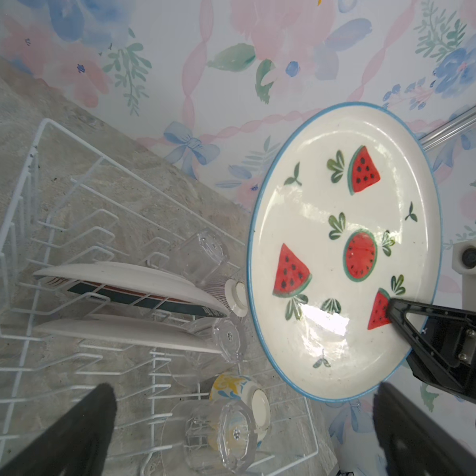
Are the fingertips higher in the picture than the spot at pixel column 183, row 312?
No.
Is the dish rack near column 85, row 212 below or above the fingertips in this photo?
In the photo, the dish rack near column 85, row 212 is above the fingertips.
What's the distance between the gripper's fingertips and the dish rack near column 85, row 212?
The fingertips are 39.6 cm from the dish rack near column 85, row 212.
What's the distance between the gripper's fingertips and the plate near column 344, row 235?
The fingertips are 15.1 cm from the plate near column 344, row 235.
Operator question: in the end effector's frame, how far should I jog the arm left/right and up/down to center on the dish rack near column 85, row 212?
To center the dish rack near column 85, row 212 on the tool axis, the gripper moves 23.3 cm to the left and 5.0 cm down.
